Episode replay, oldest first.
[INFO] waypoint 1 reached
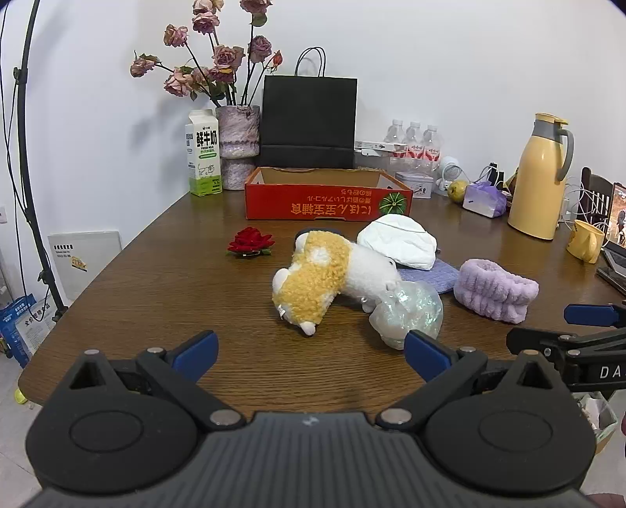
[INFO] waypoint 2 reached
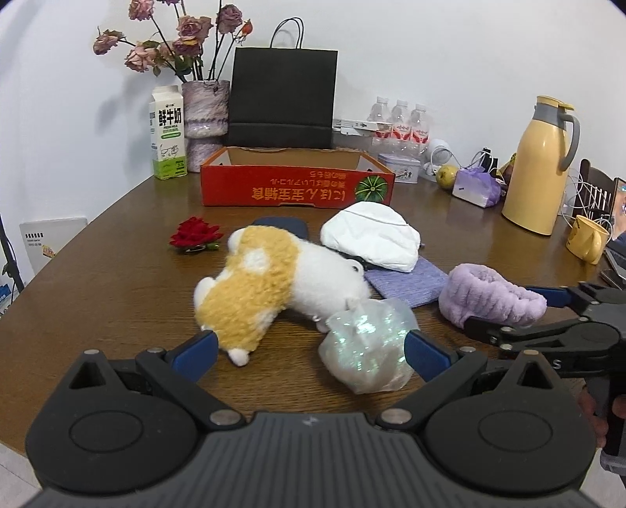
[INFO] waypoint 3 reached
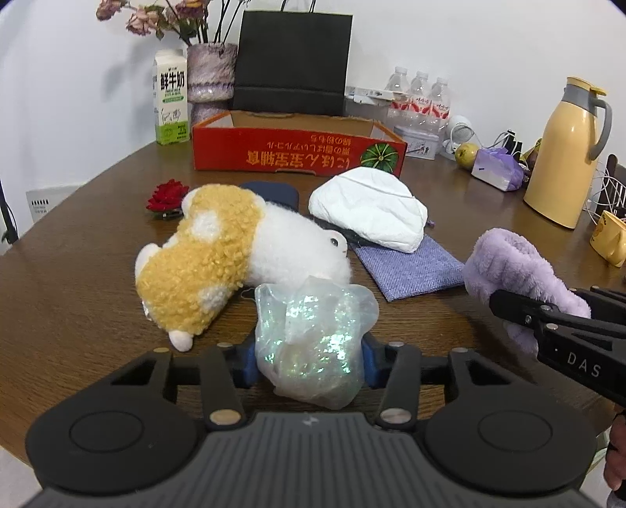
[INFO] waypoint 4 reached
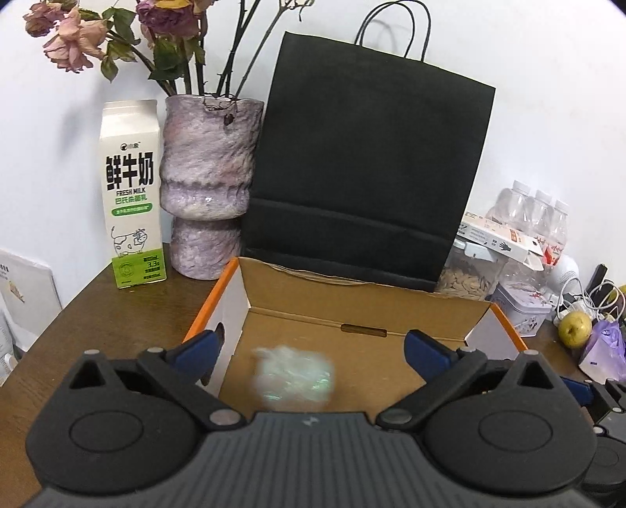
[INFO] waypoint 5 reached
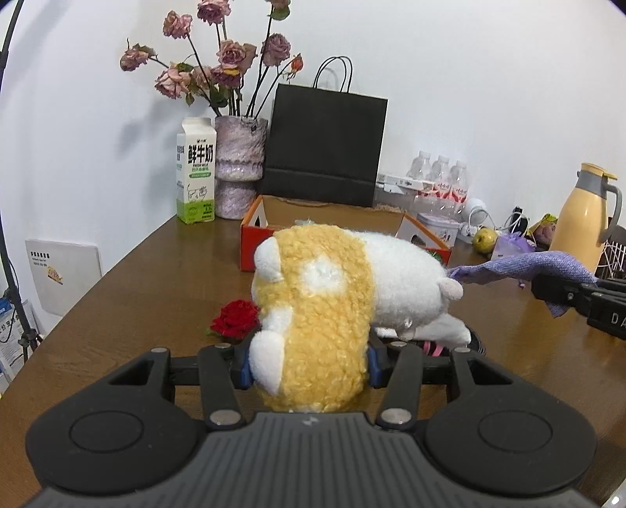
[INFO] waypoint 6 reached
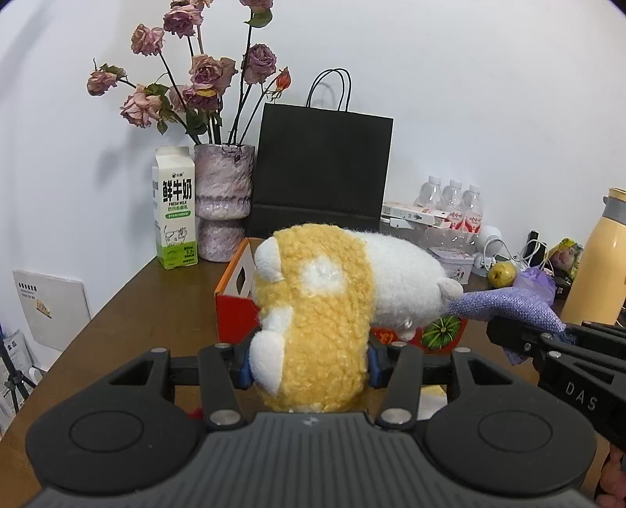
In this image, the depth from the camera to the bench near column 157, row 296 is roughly 42.4 centimetres.
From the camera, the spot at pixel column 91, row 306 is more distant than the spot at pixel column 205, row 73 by 36.5 centimetres.
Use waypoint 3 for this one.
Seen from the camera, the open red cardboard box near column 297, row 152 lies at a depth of 40.7 centimetres.
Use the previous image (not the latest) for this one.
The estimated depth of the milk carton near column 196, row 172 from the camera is 56.4 centimetres.
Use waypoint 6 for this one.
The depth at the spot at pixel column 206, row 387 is 7.2 centimetres.
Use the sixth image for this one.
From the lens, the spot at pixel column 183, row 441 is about 4.8 centimetres away.
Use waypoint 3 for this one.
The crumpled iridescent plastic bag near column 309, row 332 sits 11.3 centimetres from the camera.
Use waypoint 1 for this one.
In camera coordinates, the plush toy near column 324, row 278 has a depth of 26.9 centimetres.
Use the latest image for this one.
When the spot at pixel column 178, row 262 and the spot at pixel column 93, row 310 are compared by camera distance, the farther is the spot at pixel column 93, row 310.
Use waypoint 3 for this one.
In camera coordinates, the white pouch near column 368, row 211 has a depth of 26.8 centimetres.
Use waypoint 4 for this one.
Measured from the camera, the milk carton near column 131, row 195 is 28.2 centimetres away.
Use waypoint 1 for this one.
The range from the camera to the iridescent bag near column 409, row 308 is 22.6 centimetres.
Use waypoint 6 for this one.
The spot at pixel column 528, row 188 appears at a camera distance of 66.8 centimetres.
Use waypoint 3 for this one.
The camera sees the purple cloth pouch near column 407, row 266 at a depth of 24.6 centimetres.
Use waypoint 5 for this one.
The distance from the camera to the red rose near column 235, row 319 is 27.1 centimetres.
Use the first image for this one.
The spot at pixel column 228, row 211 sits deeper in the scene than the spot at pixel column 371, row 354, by 36.0 centimetres.
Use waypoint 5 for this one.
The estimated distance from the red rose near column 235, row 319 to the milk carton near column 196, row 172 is 41.6 centimetres.
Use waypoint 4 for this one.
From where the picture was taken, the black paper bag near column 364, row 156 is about 30.1 centimetres away.
